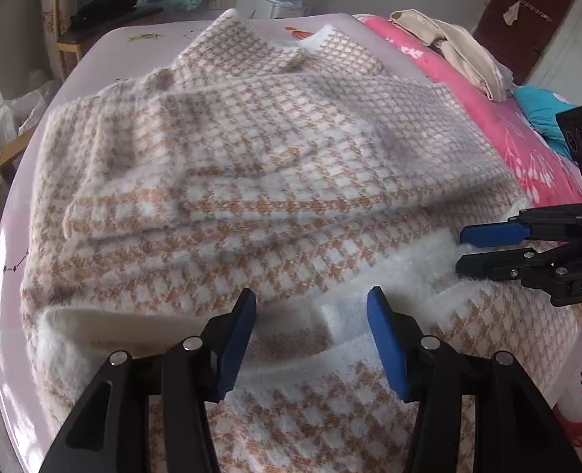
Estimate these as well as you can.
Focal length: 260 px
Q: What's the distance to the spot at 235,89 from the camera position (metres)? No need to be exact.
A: 0.18 metres
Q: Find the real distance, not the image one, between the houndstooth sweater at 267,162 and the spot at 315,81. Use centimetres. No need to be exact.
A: 11 centimetres
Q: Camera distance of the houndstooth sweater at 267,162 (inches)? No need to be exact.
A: 6 inches
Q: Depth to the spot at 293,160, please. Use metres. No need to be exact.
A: 0.16 metres
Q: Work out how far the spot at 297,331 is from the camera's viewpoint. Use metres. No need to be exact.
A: 0.12 metres
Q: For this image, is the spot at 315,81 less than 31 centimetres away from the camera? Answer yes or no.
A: yes
